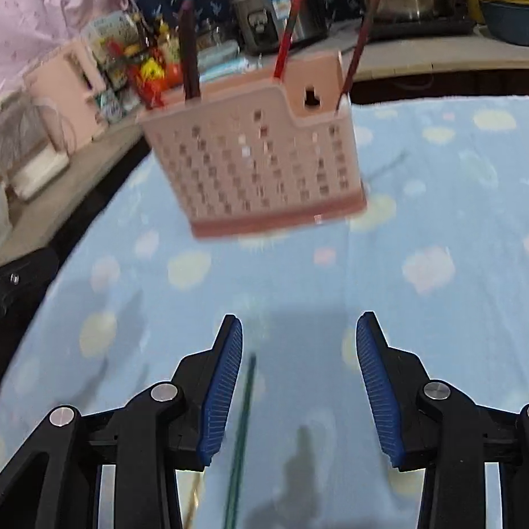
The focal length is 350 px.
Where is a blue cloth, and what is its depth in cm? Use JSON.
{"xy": [497, 254], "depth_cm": 25.0}
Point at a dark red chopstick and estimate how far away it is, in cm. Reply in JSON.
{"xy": [288, 28], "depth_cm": 27.0}
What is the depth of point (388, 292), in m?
0.255
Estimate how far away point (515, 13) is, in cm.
51.4
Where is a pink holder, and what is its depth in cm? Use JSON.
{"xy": [250, 159], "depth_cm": 29.6}
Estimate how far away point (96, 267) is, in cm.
37.5
